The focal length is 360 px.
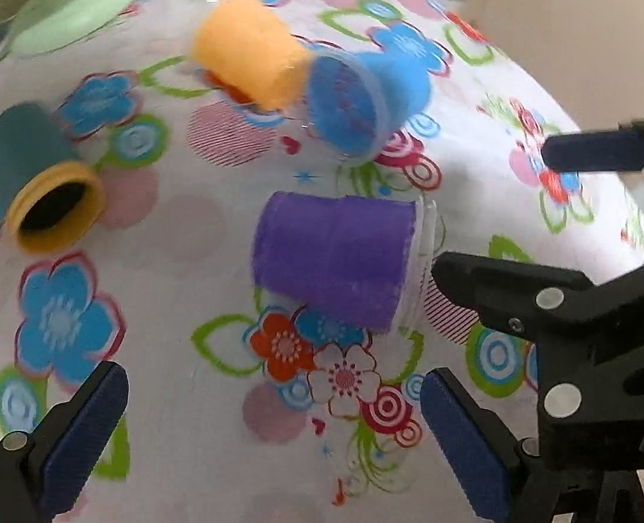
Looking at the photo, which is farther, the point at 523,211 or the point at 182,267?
the point at 523,211

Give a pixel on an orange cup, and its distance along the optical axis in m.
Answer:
[251, 52], 0.207 m

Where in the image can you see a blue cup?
(363, 102)

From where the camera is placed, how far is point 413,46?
30.5 centimetres

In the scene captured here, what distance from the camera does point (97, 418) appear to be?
0.079m

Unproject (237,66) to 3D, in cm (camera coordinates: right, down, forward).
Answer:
(-5.3, -13.2, 21.4)

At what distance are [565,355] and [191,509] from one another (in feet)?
0.660

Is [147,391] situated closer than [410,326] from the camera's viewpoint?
Yes

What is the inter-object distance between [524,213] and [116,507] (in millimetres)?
354

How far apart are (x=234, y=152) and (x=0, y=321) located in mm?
207

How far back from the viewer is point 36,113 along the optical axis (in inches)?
6.95

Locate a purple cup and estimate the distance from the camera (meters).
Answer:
[337, 261], 0.163 meters

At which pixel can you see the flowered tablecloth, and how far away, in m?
[174, 441], 0.174 m

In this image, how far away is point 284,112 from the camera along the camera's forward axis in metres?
0.253

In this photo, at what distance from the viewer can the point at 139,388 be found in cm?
18.0

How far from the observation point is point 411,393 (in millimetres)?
204

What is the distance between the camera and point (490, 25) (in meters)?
1.019

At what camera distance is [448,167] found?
259 mm

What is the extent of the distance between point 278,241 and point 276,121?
0.400 ft

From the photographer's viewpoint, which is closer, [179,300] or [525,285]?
[525,285]

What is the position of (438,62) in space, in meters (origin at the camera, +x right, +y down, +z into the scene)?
(0.119, -0.190, 0.302)
